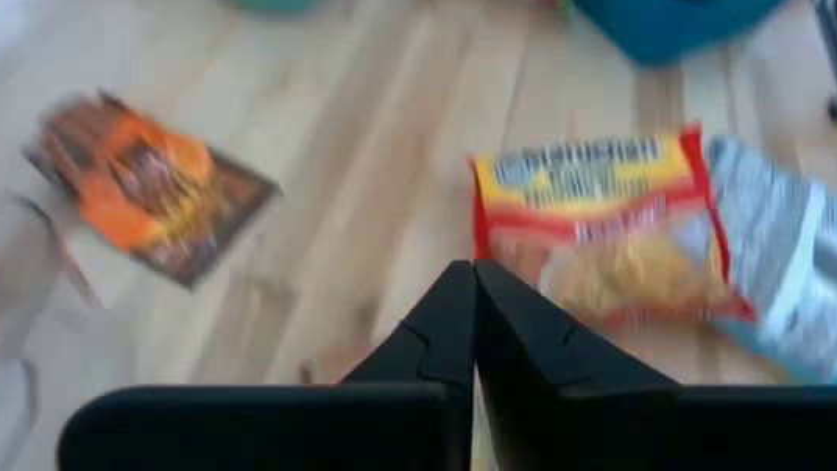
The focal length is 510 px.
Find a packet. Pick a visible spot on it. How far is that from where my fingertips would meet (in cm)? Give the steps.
Where the fingertips would meet: at (478, 283), depth ≈ 11.0 cm
Packet: at (596, 220), depth ≈ 27.0 cm
Forward = object depth - fingertip depth = 27.0 - 11.0 = 16.0 cm
Right of the fingertips ≈ 7.8 cm
Down from the fingertips ≈ -0.6 cm
Straight-line distance = sqrt(forward^2 + right^2 + down^2) = sqrt(16.0^2 + 7.8^2 + (-0.6)^2) = 17.8 cm
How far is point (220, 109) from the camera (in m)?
0.340
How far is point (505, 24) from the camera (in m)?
0.429
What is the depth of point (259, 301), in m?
0.270
